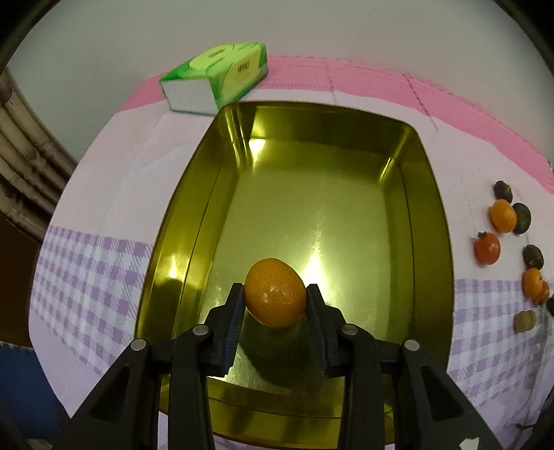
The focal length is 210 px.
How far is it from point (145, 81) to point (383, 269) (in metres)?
0.599

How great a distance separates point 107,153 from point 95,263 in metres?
0.182

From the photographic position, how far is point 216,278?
0.494ft

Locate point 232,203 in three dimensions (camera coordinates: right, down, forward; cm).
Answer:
(-3.6, -2.7, 17.4)

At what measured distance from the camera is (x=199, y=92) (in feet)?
0.665

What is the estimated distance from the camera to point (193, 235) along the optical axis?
0.137 meters

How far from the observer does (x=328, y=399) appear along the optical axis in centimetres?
11.1

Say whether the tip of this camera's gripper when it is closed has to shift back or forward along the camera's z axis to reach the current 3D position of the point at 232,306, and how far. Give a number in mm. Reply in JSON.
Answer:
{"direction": "back", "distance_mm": 34}

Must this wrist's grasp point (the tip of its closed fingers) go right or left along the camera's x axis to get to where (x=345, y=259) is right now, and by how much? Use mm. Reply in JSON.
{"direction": "right", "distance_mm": 51}

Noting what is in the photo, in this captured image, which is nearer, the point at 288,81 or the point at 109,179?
the point at 109,179

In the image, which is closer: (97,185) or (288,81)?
(97,185)

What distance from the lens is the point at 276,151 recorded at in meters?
0.195

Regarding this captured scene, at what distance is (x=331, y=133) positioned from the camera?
0.182 m

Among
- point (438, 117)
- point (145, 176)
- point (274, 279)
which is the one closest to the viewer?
point (274, 279)

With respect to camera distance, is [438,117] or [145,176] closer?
[145,176]

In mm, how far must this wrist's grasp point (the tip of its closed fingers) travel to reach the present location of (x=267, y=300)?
22

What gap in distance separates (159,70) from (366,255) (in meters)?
0.554

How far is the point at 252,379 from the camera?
0.121m

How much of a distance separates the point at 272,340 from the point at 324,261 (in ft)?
0.218

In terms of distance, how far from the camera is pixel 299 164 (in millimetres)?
187

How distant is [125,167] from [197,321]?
8.38 inches

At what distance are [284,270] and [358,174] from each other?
4.72 inches

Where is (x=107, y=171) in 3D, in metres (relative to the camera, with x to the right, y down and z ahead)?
(-0.229, -0.086, 0.214)

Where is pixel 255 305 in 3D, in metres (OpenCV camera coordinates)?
(-0.011, 0.038, 0.111)

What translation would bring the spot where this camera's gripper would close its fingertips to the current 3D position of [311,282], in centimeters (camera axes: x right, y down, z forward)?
(2.6, -0.2, 1.5)

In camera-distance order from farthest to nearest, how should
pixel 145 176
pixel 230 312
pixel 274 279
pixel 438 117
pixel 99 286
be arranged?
pixel 438 117, pixel 145 176, pixel 99 286, pixel 274 279, pixel 230 312

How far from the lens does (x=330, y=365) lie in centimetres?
6.4
